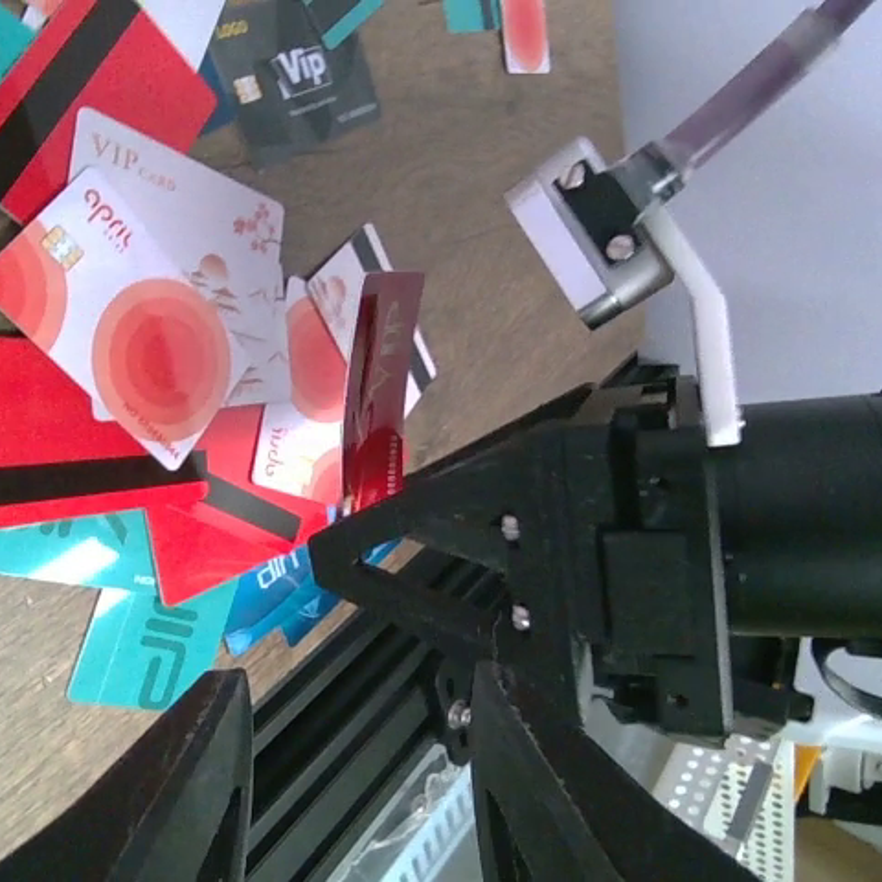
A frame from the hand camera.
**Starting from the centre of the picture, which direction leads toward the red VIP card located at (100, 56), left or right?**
left

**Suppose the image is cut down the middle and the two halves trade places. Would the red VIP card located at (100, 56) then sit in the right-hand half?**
yes

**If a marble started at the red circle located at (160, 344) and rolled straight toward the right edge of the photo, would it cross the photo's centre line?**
yes

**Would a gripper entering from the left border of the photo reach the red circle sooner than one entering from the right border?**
yes

